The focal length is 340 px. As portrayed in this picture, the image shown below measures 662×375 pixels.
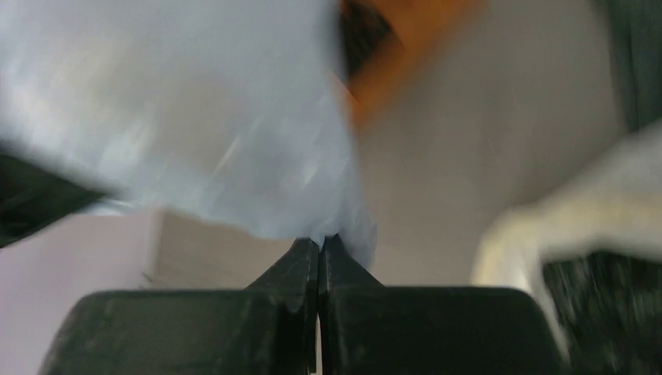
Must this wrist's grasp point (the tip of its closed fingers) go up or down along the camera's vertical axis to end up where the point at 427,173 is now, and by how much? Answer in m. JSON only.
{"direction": "up", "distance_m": 0.038}

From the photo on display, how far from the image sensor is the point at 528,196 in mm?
307

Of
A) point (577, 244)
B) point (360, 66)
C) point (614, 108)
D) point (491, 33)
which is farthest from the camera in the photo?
point (360, 66)

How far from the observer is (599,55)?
0.283 meters

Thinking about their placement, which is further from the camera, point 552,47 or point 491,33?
point 491,33

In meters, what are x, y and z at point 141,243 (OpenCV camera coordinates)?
(-0.423, 0.118, 0.766)

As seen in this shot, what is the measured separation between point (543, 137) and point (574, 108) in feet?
0.106

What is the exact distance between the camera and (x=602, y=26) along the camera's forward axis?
283 millimetres

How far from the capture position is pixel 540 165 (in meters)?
0.303

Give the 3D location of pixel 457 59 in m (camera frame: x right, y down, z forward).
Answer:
(0.138, -0.140, 0.356)

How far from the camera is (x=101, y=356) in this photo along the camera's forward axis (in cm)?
3.0

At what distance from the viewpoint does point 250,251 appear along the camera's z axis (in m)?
0.527

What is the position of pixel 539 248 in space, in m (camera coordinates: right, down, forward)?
(0.177, 0.047, 0.279)

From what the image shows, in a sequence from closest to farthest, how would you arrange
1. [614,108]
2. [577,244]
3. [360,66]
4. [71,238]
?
1. [577,244]
2. [614,108]
3. [360,66]
4. [71,238]

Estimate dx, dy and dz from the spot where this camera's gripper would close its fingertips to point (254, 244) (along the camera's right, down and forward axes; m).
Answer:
(-0.108, 0.064, 0.373)

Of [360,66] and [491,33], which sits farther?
[360,66]

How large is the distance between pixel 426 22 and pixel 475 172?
0.175 metres

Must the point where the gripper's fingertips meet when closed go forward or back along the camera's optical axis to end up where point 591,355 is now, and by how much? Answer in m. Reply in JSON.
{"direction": "forward", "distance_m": 0.085}

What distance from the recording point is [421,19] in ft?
1.194

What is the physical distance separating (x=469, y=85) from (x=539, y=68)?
6.2cm

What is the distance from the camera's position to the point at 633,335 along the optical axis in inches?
8.35

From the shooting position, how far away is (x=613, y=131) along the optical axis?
27.3cm

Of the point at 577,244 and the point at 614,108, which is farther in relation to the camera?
the point at 614,108

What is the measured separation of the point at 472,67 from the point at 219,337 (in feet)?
1.249

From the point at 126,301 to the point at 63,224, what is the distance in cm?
83.2

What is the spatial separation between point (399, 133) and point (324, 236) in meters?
0.291

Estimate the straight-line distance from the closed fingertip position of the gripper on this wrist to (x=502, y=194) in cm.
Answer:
24.1
